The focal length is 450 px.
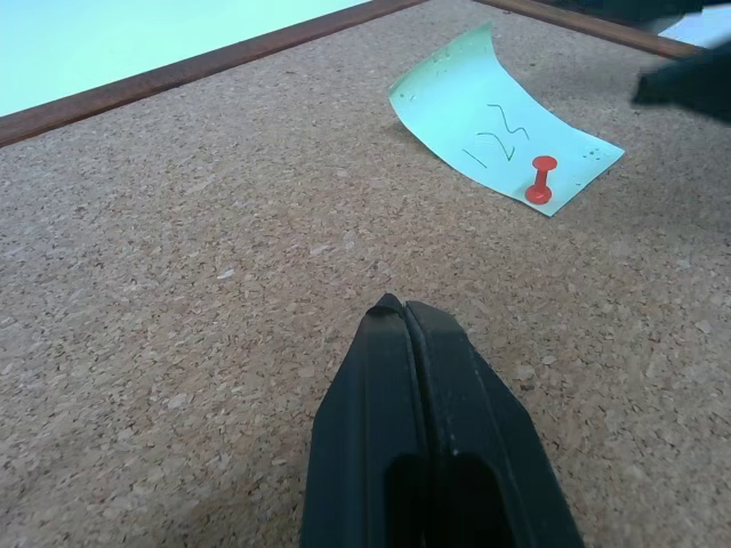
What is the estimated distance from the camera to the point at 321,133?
0.540ft

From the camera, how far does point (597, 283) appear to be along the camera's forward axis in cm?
11.7

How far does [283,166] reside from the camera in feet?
0.495

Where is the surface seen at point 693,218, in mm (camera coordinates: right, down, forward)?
(100, -18, 135)

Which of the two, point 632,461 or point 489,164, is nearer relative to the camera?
point 632,461

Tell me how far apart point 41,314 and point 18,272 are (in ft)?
0.062

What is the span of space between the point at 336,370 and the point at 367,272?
0.099 ft

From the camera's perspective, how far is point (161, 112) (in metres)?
0.174

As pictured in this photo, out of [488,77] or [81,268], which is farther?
[488,77]

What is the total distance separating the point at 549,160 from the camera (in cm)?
13.2

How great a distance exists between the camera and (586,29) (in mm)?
231

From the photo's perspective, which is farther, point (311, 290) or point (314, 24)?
point (314, 24)

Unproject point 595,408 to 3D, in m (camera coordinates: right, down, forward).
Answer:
(0.049, 0.028, 0.095)

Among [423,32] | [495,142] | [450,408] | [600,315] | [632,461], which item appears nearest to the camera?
[450,408]

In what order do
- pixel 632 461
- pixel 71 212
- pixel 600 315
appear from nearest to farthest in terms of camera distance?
pixel 632 461, pixel 600 315, pixel 71 212

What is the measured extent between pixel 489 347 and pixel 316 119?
0.368ft

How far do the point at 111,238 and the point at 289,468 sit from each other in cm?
8.6

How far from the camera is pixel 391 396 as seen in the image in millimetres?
64

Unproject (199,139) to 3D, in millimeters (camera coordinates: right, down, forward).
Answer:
(-60, -49, 161)

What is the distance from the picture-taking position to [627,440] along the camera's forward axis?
3.55 inches

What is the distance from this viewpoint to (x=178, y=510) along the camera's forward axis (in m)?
0.081

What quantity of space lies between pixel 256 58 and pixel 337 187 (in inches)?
4.16

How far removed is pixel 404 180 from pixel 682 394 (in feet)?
0.308
